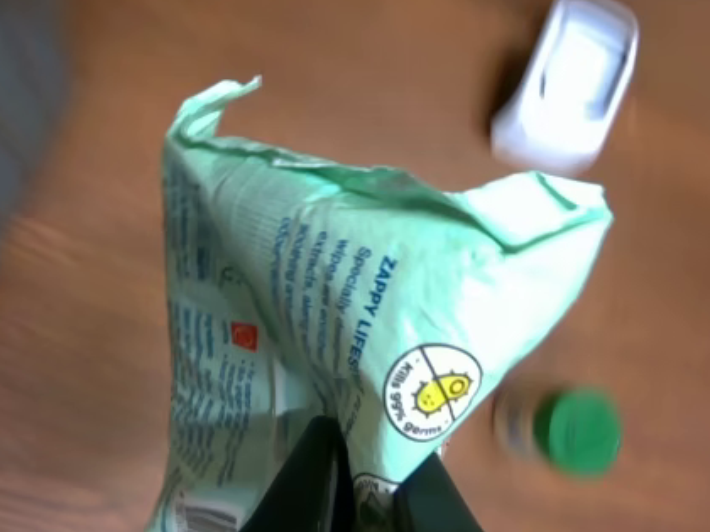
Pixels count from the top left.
Straight-line distance, the spot at pixel (151, 439) to the spot at pixel (120, 390)?
a) 26 millimeters
b) 42 millimeters
b
Need to know if the spot at pixel (87, 380) is further from the camera than the spot at pixel (518, 396).
a) Yes
b) No
b
So how far away from us is the spot at pixel (151, 439) in this picture?
a) 811 millimeters
b) 407 millimeters
b
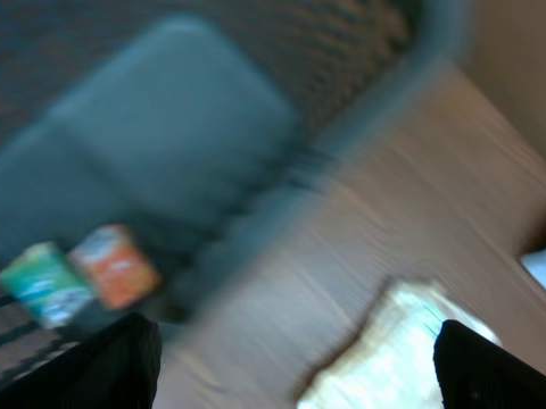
Straight-line distance, the spot at pixel (187, 116) to the spot at pixel (452, 136)?
a) 577 millimeters
b) 363 millimeters
b
Need to know if the spot at pixel (334, 160) is further from the camera than the spot at pixel (452, 136).
a) Yes
b) No
b
So how far away from us is the spot at pixel (34, 261) in this picture?
a) 372 millimeters
b) 193 millimeters
a
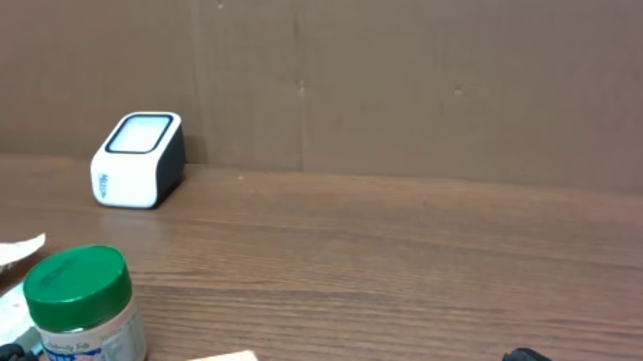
Straight-line distance, the spot at pixel (196, 318) to the spot at pixel (545, 5)?
a) 234 millimeters
b) 475 millimeters
c) 964 millimeters
d) 1959 millimeters
b
Need to know if the spot at pixel (383, 308) is further from the camera than the spot at pixel (173, 144).
a) No
b) Yes
a
So how far away from us is the spot at pixel (317, 15) in this picture?
a) 327 millimeters
b) 573 millimeters
c) 187 millimeters
b
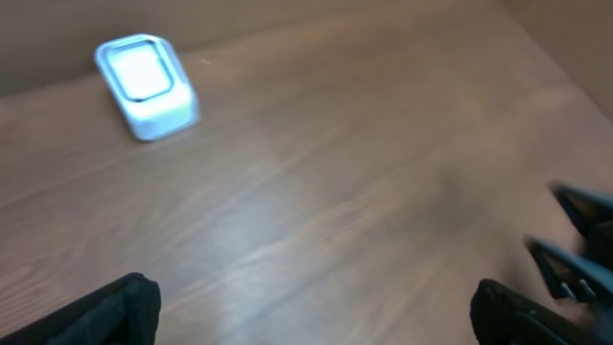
Straight-line distance, the spot at pixel (421, 181) to the spot at pixel (258, 243)?
a) 107 millimeters
b) 182 millimeters
c) 310 millimeters
c
Need to know if the spot at pixel (396, 91) is further from the camera than the spot at pixel (91, 277).
a) Yes
b) No
a
So how far away from us is the spot at pixel (123, 186) in this picture?
a) 470 millimeters
b) 684 millimeters
a
